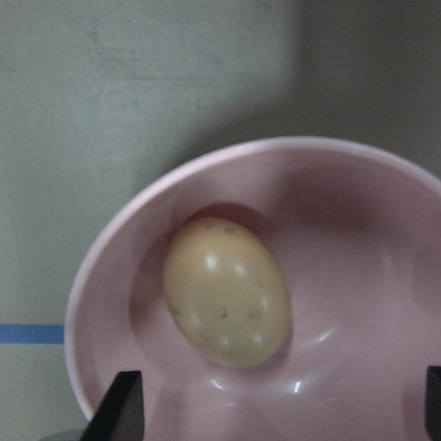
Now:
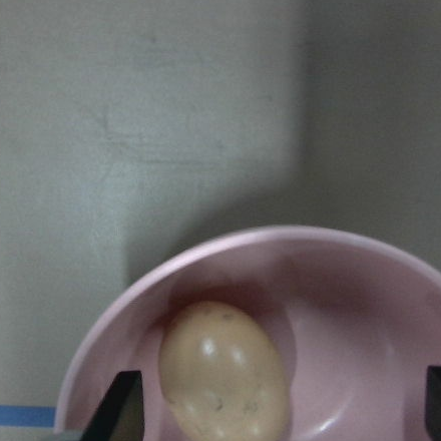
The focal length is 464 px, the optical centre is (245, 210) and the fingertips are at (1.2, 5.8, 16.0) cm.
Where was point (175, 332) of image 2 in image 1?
[178, 246]
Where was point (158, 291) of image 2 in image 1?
[159, 206]
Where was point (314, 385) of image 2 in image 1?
[314, 299]
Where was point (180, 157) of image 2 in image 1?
[175, 73]
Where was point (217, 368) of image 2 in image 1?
[221, 280]
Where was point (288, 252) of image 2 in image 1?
[288, 165]
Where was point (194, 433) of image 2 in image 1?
[201, 341]
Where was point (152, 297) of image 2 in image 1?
[153, 212]
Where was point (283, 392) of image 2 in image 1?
[283, 302]
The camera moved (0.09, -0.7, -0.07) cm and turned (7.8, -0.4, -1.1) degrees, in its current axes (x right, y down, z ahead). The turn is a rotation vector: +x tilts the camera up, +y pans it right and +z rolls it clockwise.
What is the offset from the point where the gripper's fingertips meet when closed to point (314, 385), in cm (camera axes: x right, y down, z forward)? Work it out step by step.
In image 1: (314, 299)
Lens distortion: small
Without the rotation = (314, 299) rotated by (-7.8, 0.4, 1.1) degrees = (318, 368)
Disparity in y = 368 - 385 = -17 px
Pixels from centre = 368 - 210 = 158 px
Depth = (focal length * move down - pixels from centre * move ahead) / disparity = (464 * (-0.7) - 158 * (-0.07)) / (-17) = (-324.8 - (-11.06)) / (-17) = -313.74 / (-17) = 18.5 cm
Right of the camera = (x - centre x) * depth / focal length = (314 - 245) * 18.5 / 464 = 2.8 cm
Down from the camera = (y - centre y) * depth / focal length = (385 - 210) * 18.5 / 464 = 7.0 cm
Offset = (right, down, depth) - fingertips = (2.8, 7.0, 18.5) - (1.2, 5.8, 16.0) = (1.6, 1.2, 2.5) cm
Between the fingers? no
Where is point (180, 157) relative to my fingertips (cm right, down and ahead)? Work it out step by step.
In image 1: (175, 73)
Lens distortion: small
Without the rotation = (175, 73) rotated by (-7.8, 0.4, 1.1) degrees = (182, 138)
Disparity in y = 138 - 157 = -19 px
Pixels from centre = 138 - 210 = -72 px
Depth = (focal length * move down - pixels from centre * move ahead) / disparity = (464 * (-0.7) - (-72) * (-0.07)) / (-19) = (-324.8 - 5.04) / (-19) = -329.84 / (-19) = 17.4 cm
Right of the camera = (x - centre x) * depth / focal length = (180 - 245) * 17.4 / 464 = -2.4 cm
Down from the camera = (y - centre y) * depth / focal length = (157 - 210) * 17.4 / 464 = -2.0 cm
Offset = (right, down, depth) - fingertips = (-2.4, -2.0, 17.4) - (1.2, 5.8, 16.0) = (-3.6, -7.8, 1.4) cm
Between the fingers? no
